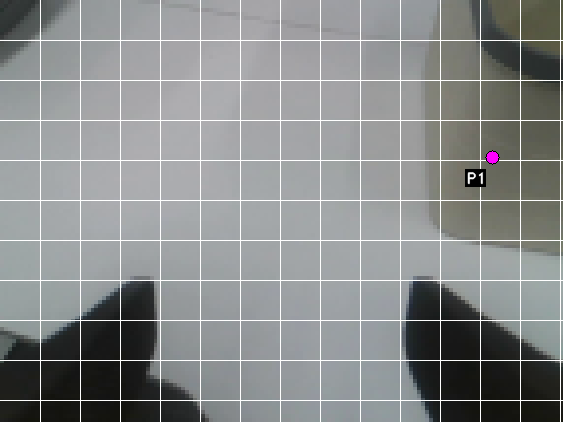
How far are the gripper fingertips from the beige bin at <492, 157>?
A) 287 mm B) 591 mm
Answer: A
